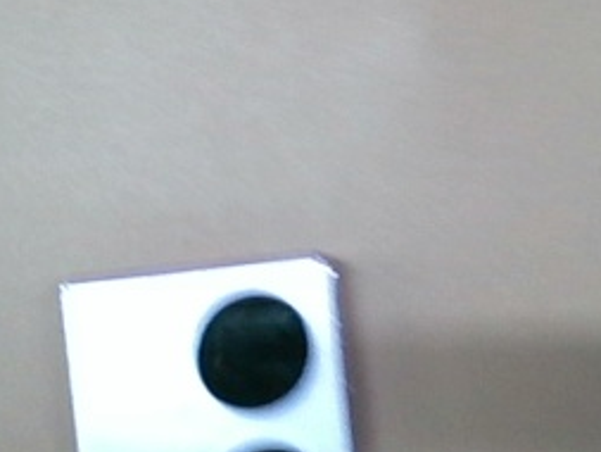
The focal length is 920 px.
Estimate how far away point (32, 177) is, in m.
0.27
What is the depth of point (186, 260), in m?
0.26
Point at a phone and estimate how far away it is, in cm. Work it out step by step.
Pixel: (214, 431)
Endpoints: (77, 448), (351, 418)
Size in pixels = sqrt((351 - 77)**2 + (448 - 418)**2) = 276 px
Actual size ~ 7.5 cm
Depth = focal length * actual size / size in pixels = 920 * 7.5 / 276 = 25.0 cm
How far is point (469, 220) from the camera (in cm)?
25.6
